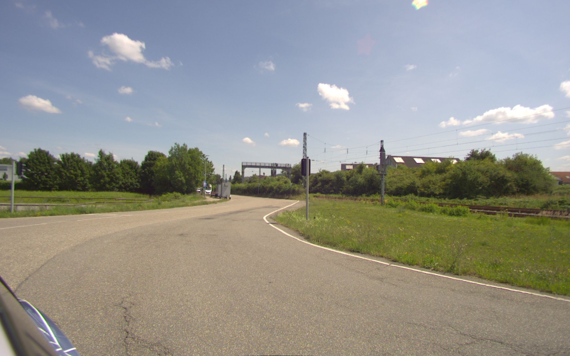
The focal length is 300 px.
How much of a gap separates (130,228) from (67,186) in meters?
75.0

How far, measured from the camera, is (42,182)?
71.3m

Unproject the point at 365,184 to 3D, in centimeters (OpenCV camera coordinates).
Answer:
(1851, 158, 6446)

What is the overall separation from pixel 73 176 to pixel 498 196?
8244 cm

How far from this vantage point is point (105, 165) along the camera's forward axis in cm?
6805

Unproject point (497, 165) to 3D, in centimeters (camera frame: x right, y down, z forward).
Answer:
(3299, -167, 4510)

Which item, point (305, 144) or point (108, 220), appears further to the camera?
point (305, 144)

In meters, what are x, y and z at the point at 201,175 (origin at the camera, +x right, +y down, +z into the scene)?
(-14.67, -0.34, 54.93)

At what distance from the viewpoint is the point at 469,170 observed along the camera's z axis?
43512 mm

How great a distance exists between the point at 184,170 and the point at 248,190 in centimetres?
1912

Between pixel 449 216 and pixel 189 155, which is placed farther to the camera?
pixel 189 155

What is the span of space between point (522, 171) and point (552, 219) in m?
32.5

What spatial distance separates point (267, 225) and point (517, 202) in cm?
3565

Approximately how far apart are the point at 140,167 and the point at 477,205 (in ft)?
219

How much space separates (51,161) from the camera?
72.9m

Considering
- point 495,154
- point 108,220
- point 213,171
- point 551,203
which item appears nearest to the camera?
point 108,220

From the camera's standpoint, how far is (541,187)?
40.1 m

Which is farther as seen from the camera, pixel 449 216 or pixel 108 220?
pixel 449 216

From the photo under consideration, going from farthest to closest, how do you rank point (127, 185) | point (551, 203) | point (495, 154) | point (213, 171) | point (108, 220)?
point (127, 185), point (213, 171), point (495, 154), point (551, 203), point (108, 220)

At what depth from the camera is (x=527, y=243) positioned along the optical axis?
369 inches

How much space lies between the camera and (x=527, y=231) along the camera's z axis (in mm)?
13599

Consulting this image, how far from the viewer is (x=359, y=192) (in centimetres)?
6502

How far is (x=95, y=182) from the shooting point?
67.4 metres
